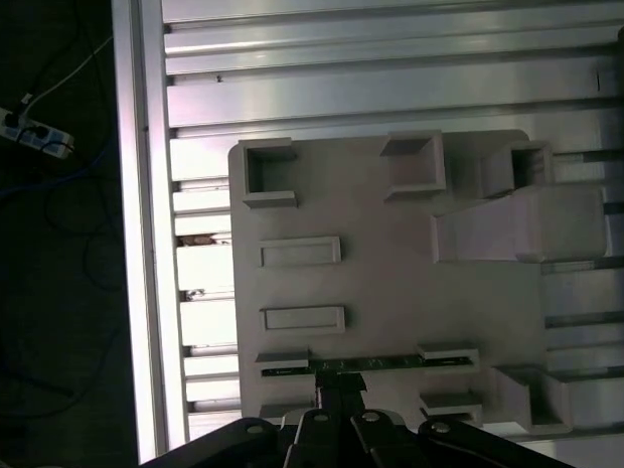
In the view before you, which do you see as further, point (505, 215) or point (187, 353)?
point (187, 353)

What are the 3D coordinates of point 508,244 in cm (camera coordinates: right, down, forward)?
(8.1, 0.4, 16.3)

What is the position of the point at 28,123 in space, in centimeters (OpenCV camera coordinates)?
(-78.2, -30.6, 109.3)

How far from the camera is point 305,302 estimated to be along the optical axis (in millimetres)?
278

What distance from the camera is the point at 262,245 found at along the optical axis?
270mm

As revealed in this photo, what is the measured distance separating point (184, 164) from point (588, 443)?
0.354 m

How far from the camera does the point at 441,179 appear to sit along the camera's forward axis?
9.59 inches

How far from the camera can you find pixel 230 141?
11.46 inches

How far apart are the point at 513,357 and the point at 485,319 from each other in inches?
1.32

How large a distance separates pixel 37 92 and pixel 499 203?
1358 mm

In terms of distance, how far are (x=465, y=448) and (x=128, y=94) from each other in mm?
303

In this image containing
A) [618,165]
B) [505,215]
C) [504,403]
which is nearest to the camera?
[505,215]

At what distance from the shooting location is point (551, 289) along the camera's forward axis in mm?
286

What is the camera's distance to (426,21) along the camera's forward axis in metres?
0.296

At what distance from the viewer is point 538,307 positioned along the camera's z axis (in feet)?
0.920

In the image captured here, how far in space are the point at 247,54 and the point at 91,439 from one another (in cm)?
120.8

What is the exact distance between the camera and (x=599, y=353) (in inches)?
11.19

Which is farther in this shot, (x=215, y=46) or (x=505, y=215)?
(x=215, y=46)

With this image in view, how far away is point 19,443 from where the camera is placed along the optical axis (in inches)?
43.00

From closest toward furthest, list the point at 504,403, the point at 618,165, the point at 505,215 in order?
the point at 505,215, the point at 504,403, the point at 618,165

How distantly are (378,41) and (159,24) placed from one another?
0.163m

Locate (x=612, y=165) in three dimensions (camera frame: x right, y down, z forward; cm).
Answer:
(22.1, -5.0, 29.0)

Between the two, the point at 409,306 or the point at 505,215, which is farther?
the point at 409,306
